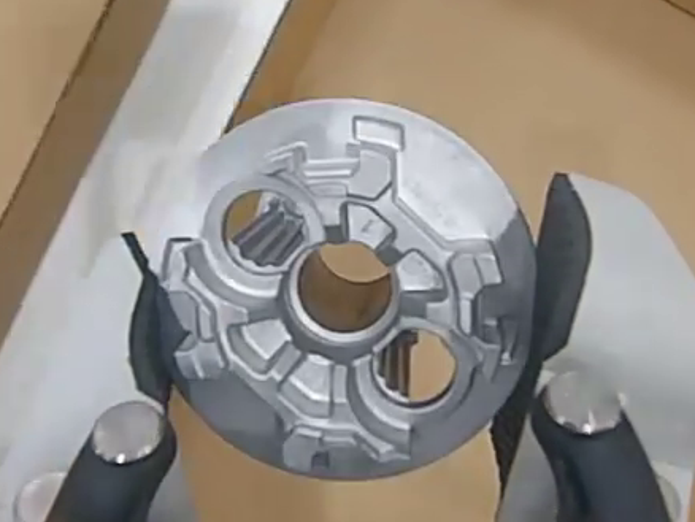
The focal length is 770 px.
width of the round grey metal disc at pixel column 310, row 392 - 5 cm
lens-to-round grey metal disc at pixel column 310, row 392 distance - 11 cm
